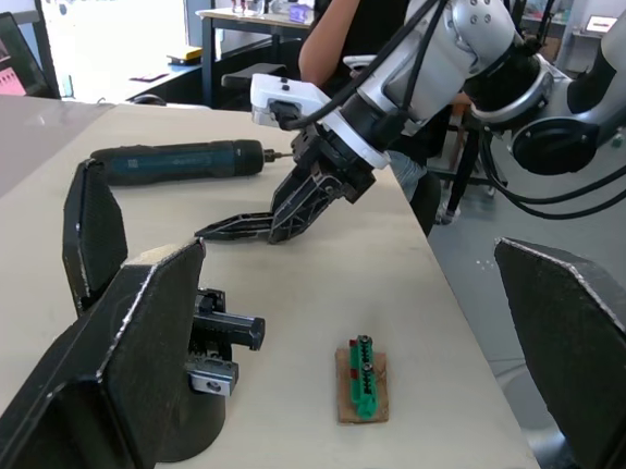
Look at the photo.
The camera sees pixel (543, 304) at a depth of 3.3 in.
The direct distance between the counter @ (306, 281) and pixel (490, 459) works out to 6.4 in.
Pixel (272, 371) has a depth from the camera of 9.9 in.
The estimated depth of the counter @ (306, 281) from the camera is 12.8 in.
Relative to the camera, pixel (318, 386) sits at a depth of 9.7 in.
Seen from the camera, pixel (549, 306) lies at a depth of 3.2 in.
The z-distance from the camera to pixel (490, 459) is 8.5 in.
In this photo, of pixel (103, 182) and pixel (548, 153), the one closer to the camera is pixel (103, 182).
